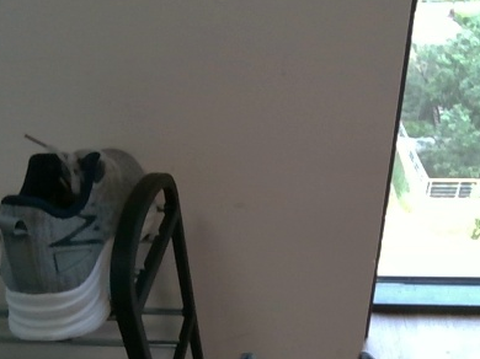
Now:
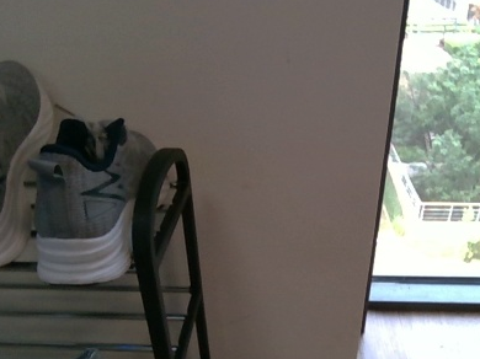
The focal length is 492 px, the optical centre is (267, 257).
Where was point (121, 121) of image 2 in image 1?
[96, 154]
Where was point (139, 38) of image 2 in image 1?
[119, 54]
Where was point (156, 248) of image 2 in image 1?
[139, 293]
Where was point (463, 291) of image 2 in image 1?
[470, 293]
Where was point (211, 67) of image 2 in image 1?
[198, 83]
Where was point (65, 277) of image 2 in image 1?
[37, 333]
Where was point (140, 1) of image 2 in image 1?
[118, 14]
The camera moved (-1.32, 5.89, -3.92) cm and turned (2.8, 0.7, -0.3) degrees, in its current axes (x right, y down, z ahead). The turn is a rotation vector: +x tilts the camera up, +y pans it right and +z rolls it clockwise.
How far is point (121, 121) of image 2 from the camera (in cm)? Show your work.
Same point in image 1: (96, 154)
Lens distortion: small
With the camera's turn undone = (96, 154) rotated by (-2.8, -0.7, 0.3) degrees = (91, 178)
Disparity in y = 178 - 121 = 57 px
Pixels from centre = 178 - 257 = -79 px
Depth = (focal length × move down - pixels from centre × move ahead) / disparity = (492 × 5.89 - (-79) × (-3.92)) / 57 = (2897.88 - 309.68) / 57 = 2588.2 / 57 = 45.4 cm
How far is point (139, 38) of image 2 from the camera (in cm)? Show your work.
Same point in image 1: (119, 54)
Lens distortion: small
With the camera's turn undone = (119, 54) rotated by (-2.8, -0.7, 0.3) degrees = (116, 80)
Disparity in y = 80 - 38 = 42 px
Pixels from centre = 80 - 257 = -177 px
Depth = (focal length × move down - pixels from centre × move ahead) / disparity = (492 × 5.89 - (-177) × (-3.92)) / 42 = (2897.88 - 693.84) / 42 = 2204.04 / 42 = 52.5 cm
